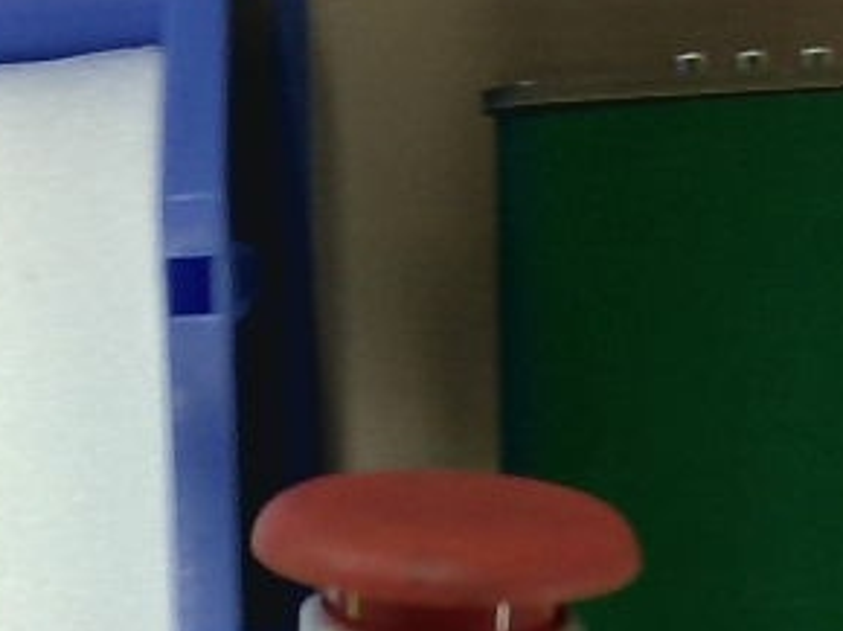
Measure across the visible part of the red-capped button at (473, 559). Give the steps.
True size ≈ 3.9 cm
Edges: (260, 559), (640, 559)
Size in pixels = 640 - 260 = 380 px
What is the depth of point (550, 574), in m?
0.125
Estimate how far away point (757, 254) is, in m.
0.306
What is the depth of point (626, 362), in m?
0.309
